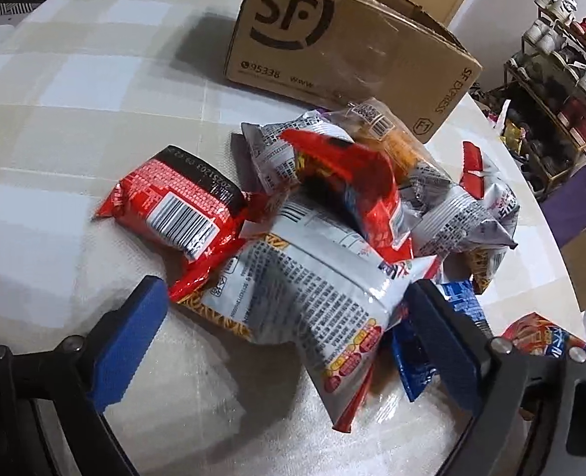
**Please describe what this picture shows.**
A gripper's dark fingers reach toward a pile of shiny red, silver, blue and orange-brown packets on a pale surface, with a brown box behind them.

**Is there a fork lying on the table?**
No, there is no fork on the table.

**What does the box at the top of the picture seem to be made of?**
It seems to be made of brown cardboard.

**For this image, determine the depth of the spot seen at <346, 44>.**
0.188 metres

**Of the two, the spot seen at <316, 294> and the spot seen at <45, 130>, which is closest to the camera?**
the spot seen at <316, 294>

